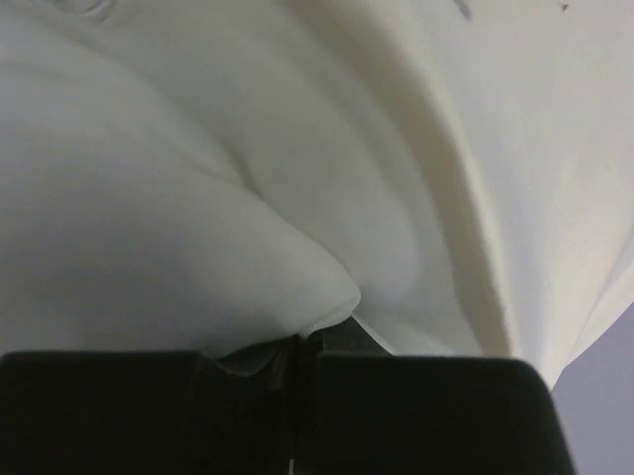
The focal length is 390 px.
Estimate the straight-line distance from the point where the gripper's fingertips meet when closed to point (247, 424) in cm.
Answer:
9.8

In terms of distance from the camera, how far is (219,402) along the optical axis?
1.56 inches

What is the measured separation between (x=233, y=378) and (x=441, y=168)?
0.113m

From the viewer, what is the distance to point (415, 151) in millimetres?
133

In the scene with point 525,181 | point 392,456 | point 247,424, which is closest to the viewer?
point 392,456

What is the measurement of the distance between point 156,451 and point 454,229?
0.130m

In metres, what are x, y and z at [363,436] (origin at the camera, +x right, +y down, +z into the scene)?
(0.003, 0.016, 0.030)

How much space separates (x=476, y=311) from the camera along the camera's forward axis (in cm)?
15.5

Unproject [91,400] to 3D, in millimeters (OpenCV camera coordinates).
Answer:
(-19, 14, 32)

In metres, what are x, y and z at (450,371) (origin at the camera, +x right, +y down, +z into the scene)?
(0.011, 0.012, 0.033)

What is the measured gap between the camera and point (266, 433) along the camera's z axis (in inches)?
2.40

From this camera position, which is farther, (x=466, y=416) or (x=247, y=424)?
(x=247, y=424)

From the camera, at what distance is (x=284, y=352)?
0.255 ft

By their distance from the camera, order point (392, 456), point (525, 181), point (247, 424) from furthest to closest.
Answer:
point (525, 181), point (247, 424), point (392, 456)

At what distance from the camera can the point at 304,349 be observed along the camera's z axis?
0.271ft

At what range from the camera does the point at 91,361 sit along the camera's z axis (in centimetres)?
3.4

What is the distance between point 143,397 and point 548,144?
17.3 cm

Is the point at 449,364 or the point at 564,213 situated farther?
the point at 564,213

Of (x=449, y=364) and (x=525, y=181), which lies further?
(x=525, y=181)

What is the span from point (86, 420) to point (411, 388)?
0.026m

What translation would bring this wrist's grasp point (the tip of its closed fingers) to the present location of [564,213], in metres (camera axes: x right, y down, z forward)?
(0.108, -0.028, 0.017)

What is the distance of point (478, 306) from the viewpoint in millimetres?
154

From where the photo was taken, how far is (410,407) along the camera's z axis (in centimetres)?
3.1

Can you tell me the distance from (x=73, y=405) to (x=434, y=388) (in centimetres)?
3.0
